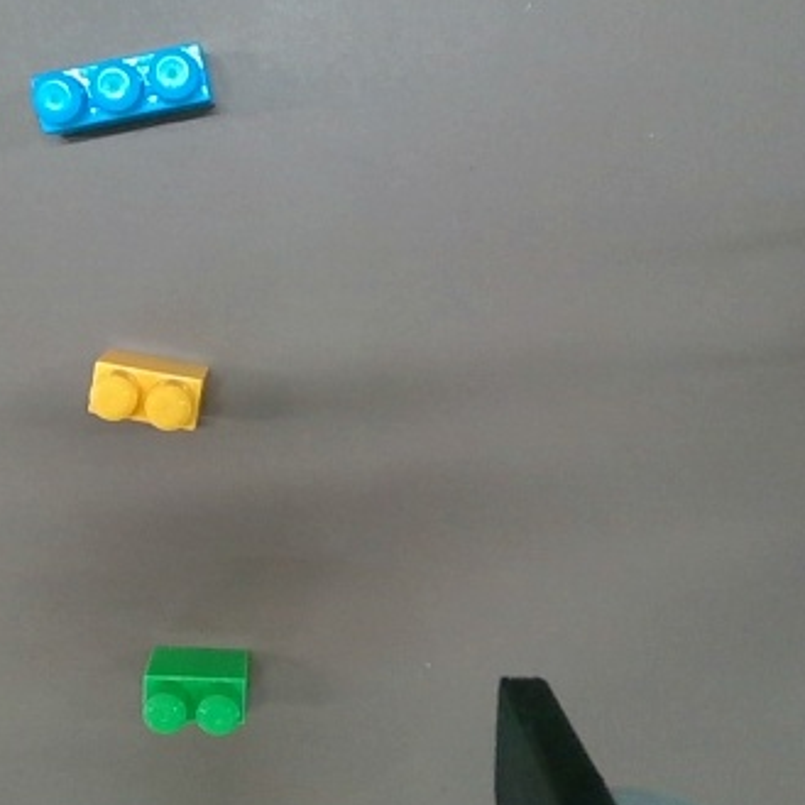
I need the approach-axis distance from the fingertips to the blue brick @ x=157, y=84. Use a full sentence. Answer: Depth-wise, along the approach, the blue brick @ x=157, y=84 lies in front of the fingers by 35.5 cm.
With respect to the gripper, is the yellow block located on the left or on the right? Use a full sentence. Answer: For alignment with the yellow block, the direction of travel is left.
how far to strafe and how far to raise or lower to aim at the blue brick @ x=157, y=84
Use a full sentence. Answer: The end effector points straight at the blue brick @ x=157, y=84 after shifting 5.6 cm to the left and 16.7 cm up.
